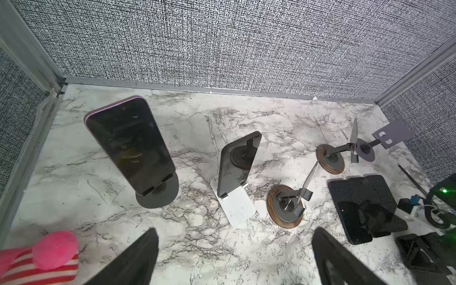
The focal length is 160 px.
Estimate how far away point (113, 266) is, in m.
0.064
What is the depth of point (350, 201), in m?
0.433
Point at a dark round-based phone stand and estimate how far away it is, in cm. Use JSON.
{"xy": [163, 194], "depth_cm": 33.2}
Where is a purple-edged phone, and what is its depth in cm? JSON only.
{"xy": [122, 127], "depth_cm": 20.6}
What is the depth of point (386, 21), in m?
0.461
